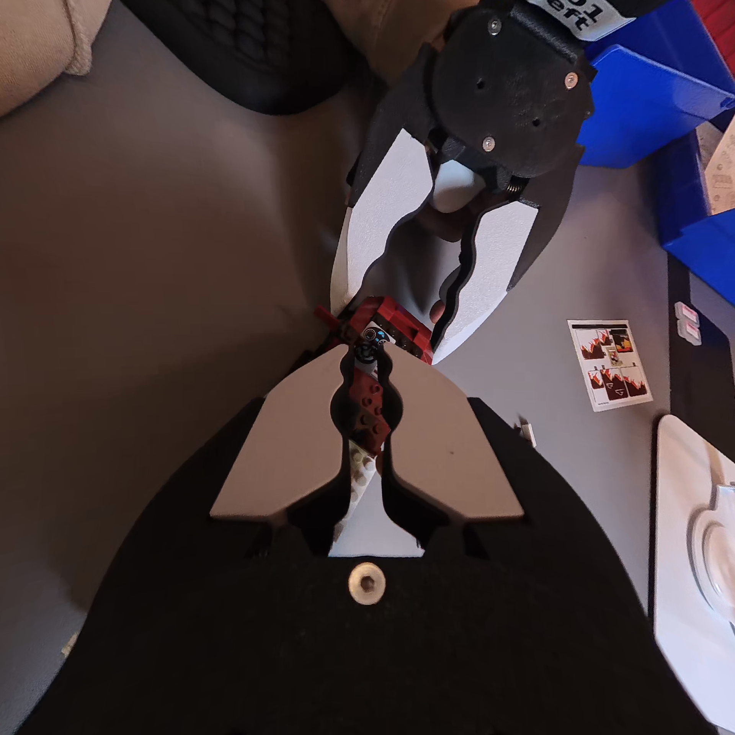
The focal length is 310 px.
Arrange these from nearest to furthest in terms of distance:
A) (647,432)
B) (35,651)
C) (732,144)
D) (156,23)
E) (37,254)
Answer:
(35,651)
(37,254)
(156,23)
(647,432)
(732,144)

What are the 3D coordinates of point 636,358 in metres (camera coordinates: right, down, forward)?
(0.271, -0.009, 0.311)

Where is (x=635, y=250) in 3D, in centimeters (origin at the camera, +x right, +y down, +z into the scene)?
(32.0, -14.0, 36.8)

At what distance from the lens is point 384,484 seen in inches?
3.07

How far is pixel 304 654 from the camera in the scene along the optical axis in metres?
0.042

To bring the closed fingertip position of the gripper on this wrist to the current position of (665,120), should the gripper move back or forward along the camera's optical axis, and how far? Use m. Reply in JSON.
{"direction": "forward", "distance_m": 0.172}

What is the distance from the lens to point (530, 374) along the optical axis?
0.798 feet

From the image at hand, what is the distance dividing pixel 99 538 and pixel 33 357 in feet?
0.257

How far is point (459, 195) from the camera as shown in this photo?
169mm

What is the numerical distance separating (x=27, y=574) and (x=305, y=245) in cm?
19.0

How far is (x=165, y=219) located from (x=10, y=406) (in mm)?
107

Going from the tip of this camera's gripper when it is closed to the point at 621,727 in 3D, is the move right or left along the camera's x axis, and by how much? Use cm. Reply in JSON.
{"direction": "right", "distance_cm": 3.1}

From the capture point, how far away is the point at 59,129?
0.151 meters

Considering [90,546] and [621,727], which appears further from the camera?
[90,546]

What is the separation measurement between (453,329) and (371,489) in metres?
0.098

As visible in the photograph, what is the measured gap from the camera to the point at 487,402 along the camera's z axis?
0.219 m

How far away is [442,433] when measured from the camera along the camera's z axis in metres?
0.083

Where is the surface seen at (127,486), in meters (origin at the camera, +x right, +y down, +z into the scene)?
(-0.100, 0.050, 0.129)

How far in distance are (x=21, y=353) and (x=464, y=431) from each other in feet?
0.572

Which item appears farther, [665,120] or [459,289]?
[665,120]

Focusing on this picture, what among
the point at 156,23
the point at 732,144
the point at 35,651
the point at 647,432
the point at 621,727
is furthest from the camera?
the point at 732,144

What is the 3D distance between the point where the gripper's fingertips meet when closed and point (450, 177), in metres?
0.103

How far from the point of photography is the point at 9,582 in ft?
0.360

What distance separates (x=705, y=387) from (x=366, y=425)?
439mm

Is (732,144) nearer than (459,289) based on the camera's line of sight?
No

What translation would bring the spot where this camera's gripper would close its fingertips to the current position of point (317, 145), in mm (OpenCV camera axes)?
(-35, -146, 70)

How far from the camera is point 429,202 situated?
0.178 m
